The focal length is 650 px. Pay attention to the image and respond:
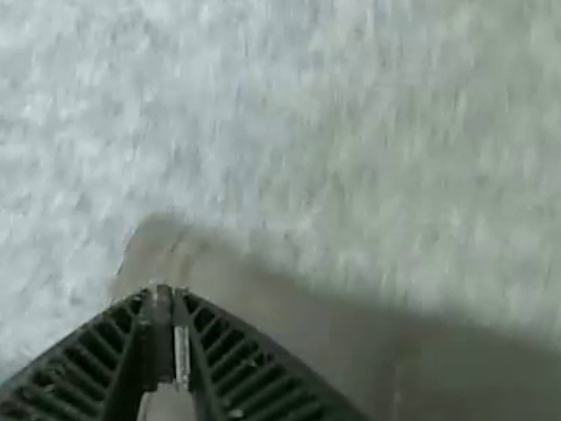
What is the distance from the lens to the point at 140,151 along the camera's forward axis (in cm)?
16.5

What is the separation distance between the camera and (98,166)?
164 millimetres

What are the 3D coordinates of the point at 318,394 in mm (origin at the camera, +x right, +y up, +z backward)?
(5, -27, -96)

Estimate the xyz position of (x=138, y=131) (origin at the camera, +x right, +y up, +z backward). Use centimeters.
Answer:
(-3.6, 2.0, -16.4)

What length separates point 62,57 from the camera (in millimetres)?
157

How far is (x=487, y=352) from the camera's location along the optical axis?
0.614 feet

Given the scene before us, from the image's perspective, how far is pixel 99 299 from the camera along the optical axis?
6.70 inches

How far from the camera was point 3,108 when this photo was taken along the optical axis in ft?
0.517

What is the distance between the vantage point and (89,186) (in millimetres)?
164

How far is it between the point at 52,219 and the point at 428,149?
9.9 centimetres

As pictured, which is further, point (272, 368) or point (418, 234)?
point (418, 234)

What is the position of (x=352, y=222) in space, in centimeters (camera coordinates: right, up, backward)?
(1.9, -0.3, -17.6)

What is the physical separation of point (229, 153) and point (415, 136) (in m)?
0.048

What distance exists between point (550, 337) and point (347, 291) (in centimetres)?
5.7

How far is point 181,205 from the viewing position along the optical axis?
16.9cm

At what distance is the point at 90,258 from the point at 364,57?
87 millimetres

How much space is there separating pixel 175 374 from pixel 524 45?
4.68 inches

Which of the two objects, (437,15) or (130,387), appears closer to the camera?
(130,387)

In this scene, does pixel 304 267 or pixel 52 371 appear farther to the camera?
pixel 304 267

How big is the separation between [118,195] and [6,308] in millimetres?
43

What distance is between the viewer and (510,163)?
6.97 inches
